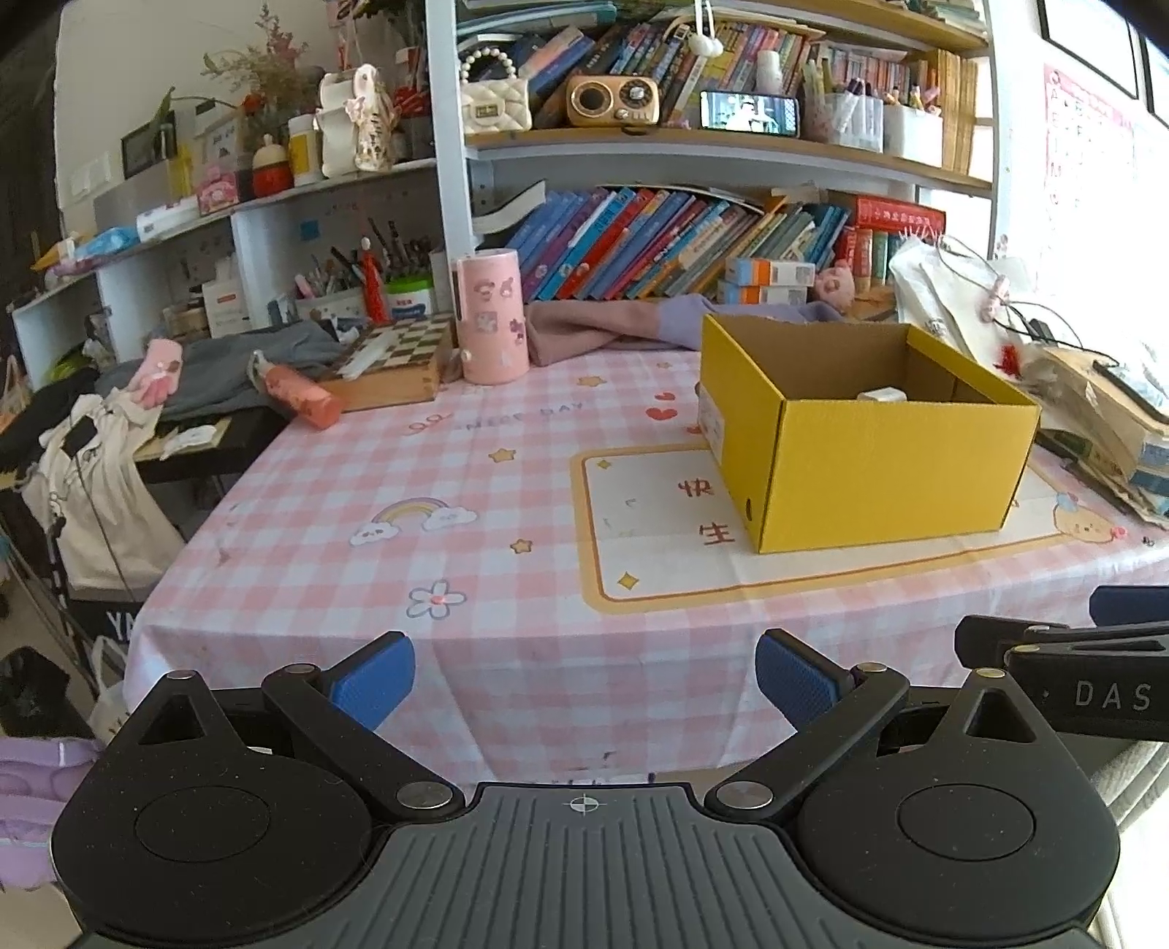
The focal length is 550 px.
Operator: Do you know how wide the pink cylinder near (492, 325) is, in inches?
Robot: Close to 3.2 inches.
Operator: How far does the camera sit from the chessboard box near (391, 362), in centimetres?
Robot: Depth: 62.5 centimetres.
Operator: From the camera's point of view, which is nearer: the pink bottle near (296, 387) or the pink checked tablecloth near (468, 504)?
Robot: The pink checked tablecloth, by the look of it.
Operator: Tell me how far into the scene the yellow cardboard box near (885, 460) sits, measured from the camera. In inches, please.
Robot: Estimated at 13.0 inches.
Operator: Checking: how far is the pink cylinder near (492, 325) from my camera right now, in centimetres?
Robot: 62.6 centimetres.
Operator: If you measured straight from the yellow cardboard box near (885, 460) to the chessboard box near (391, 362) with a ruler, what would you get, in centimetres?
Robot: Somewhere around 54.9 centimetres.
